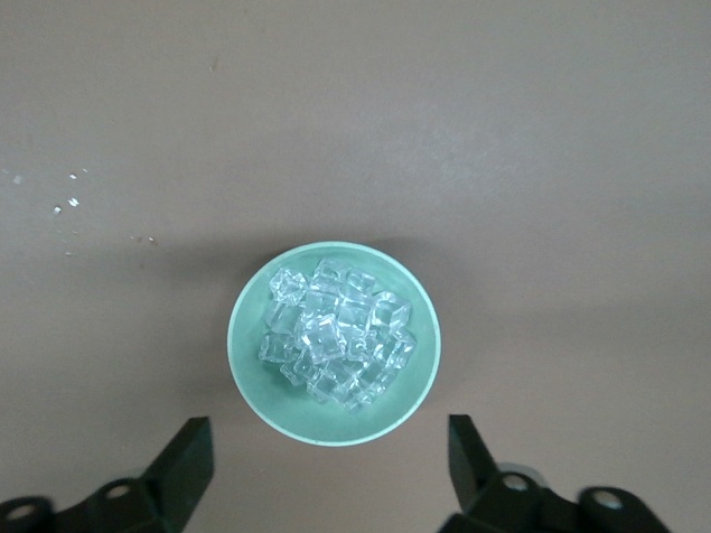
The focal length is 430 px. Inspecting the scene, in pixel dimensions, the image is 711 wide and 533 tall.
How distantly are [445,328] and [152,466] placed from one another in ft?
0.789

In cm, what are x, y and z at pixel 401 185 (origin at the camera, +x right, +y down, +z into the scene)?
(3.3, -5.8, 30.9)

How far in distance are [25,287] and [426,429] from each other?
0.321 metres

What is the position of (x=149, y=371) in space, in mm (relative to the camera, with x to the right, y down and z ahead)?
(-157, 80, 330)

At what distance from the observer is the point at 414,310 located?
11.03 inches

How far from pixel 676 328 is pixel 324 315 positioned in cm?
26.7

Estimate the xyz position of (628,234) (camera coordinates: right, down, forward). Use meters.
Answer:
(0.200, -0.023, 0.313)

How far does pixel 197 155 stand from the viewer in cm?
30.6

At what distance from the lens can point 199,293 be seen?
1.053 feet

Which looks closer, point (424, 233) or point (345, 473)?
point (424, 233)

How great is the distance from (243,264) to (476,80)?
210 mm

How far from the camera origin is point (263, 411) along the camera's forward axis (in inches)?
11.18

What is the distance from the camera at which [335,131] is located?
30.3cm

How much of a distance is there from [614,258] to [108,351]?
38.5 centimetres

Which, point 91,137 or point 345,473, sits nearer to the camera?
point 91,137

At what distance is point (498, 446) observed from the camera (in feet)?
1.108

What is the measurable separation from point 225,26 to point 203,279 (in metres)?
0.176

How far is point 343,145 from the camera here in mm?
305

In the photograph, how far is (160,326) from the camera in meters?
0.325

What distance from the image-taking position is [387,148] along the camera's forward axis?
0.305 meters
